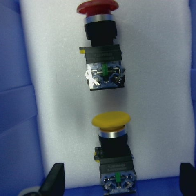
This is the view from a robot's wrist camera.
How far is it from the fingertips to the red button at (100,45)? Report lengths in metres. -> 0.107 metres.
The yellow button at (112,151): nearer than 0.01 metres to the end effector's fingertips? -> No.
